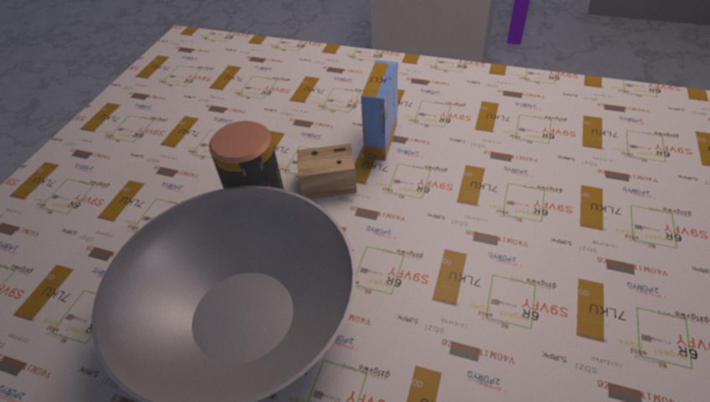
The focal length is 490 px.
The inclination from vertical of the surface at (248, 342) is 90°.
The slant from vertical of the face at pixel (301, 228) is 42°.
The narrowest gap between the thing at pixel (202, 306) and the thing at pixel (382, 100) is 153 mm.
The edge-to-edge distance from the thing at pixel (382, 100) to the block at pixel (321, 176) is 23 mm.
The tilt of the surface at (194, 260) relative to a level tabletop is 39°.
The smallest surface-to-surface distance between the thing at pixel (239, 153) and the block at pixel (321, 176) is 23 mm.
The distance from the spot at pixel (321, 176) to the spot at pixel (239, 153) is 116 mm.
